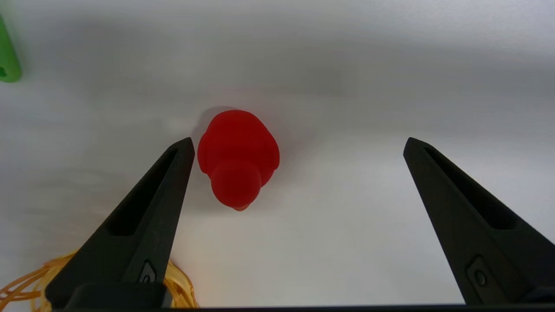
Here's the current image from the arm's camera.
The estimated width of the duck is 4.4 cm.
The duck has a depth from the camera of 14.9 cm.
